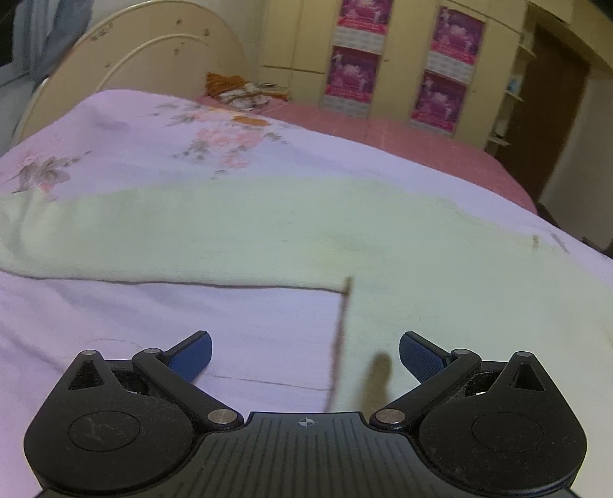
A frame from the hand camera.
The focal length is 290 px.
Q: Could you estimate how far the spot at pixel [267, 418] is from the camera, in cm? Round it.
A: 6
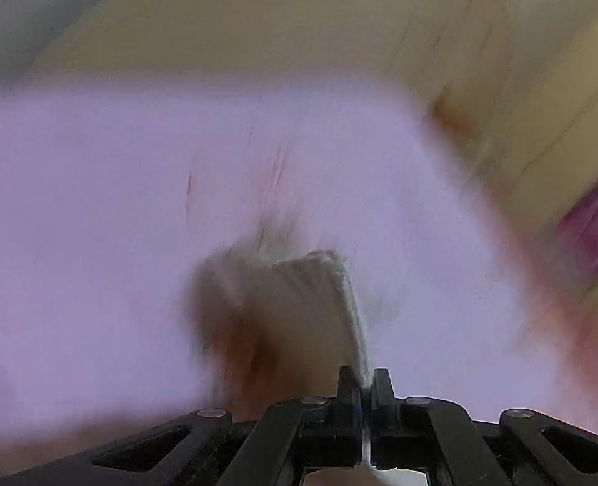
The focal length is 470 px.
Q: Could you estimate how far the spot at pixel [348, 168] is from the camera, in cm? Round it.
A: 23
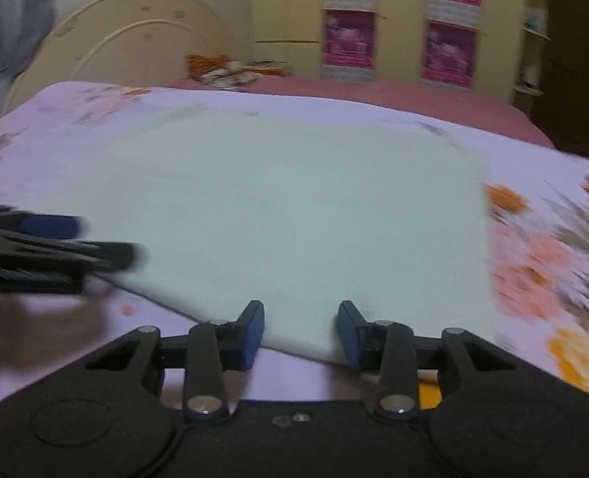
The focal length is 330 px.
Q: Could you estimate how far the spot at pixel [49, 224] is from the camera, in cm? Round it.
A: 20
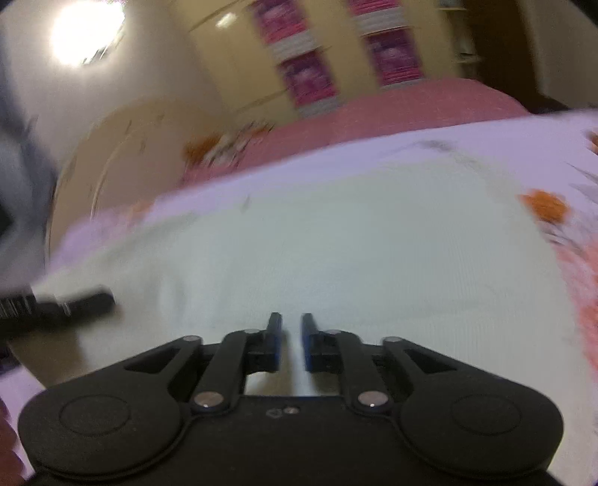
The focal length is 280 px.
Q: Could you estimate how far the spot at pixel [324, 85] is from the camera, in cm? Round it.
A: 201
